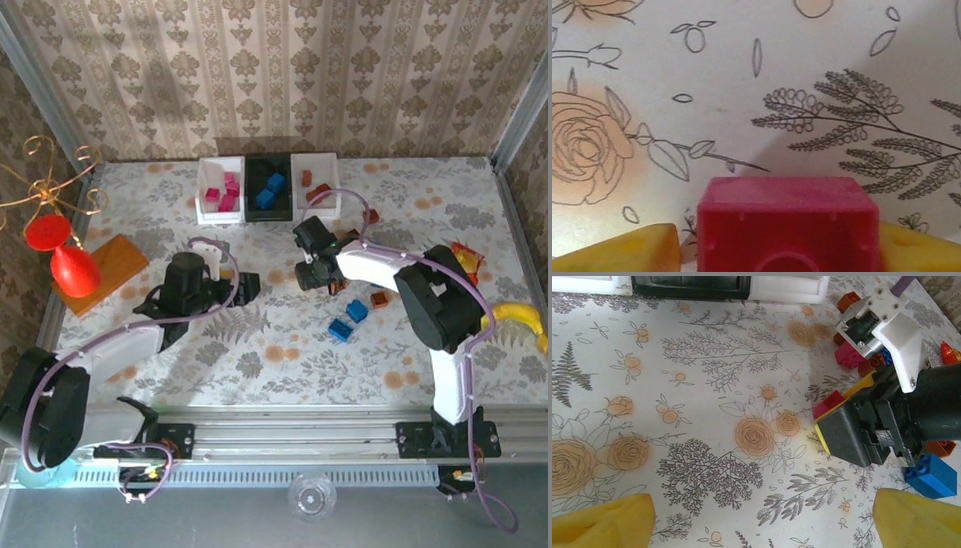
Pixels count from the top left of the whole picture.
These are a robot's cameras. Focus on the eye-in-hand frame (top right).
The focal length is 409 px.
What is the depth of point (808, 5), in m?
0.092
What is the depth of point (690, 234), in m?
0.094
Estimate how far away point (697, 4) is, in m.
0.092
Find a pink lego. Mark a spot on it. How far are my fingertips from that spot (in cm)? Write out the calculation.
Where the fingertips would meet: pixel (767, 242), depth: about 9.3 cm
Pink lego: pixel (788, 238), depth: about 7.3 cm
Ahead = object depth - fingertip depth = 7.3 - 9.3 = -2.0 cm
Right of the fingertips: about 0.4 cm
Down from the fingertips: about -0.8 cm
Straight-line distance = sqrt(ahead^2 + right^2 + down^2) = sqrt((-2.0)^2 + 0.4^2 + (-0.8)^2) = 2.2 cm
